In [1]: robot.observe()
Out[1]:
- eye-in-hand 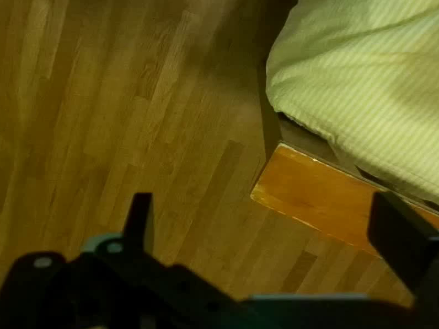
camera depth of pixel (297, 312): 0.09 metres
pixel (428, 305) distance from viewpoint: 0.09 metres
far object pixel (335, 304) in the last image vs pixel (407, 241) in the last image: pixel (407, 241) in the last image
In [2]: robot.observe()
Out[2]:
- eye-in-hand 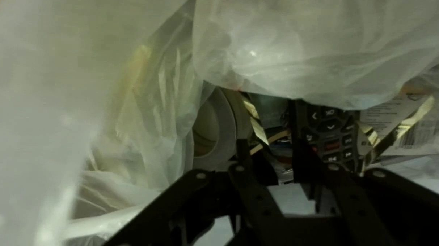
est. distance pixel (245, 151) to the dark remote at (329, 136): 0.07 metres
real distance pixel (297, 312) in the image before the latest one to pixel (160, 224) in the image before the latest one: 0.97 metres
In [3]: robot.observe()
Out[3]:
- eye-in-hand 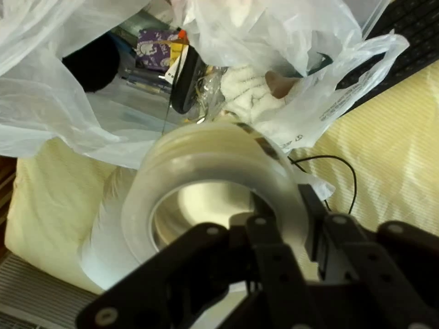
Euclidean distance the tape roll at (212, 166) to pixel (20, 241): 1.17 metres
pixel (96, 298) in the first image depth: 0.11 metres
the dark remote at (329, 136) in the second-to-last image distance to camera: 0.18 metres
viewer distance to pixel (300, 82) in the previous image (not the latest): 0.12 metres
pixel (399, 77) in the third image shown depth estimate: 0.62 metres
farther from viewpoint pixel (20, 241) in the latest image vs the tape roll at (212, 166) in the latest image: pixel (20, 241) in the latest image
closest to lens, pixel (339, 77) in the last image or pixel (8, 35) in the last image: pixel (8, 35) in the last image
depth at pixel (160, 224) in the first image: 1.04 metres
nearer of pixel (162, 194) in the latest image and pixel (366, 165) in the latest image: pixel (162, 194) in the latest image
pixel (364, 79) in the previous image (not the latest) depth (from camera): 0.12 metres
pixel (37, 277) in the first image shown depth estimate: 0.10 metres
